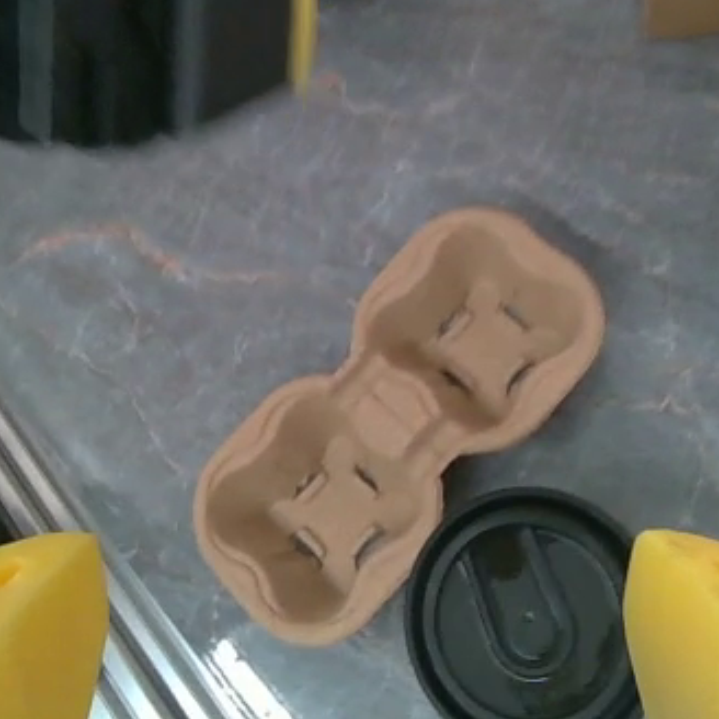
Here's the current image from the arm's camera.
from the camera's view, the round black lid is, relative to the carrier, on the right.
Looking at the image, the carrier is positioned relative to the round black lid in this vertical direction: up.
